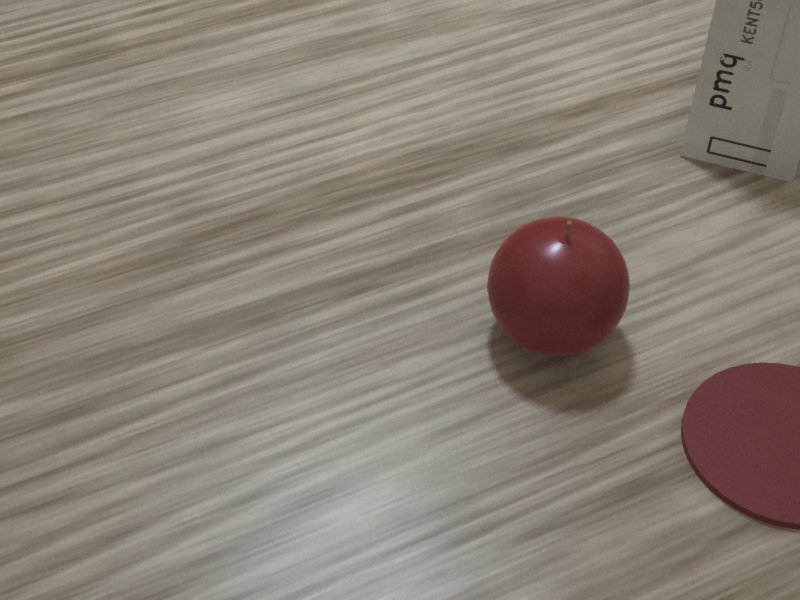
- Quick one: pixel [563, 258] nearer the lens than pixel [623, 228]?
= Yep
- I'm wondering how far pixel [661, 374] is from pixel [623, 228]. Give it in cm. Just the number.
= 11.1
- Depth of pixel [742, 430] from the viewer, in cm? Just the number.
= 73.3
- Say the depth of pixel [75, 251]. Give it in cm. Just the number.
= 80.5
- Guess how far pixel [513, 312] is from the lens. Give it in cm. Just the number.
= 73.5
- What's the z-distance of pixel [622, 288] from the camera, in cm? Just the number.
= 73.8
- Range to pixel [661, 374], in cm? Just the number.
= 76.3
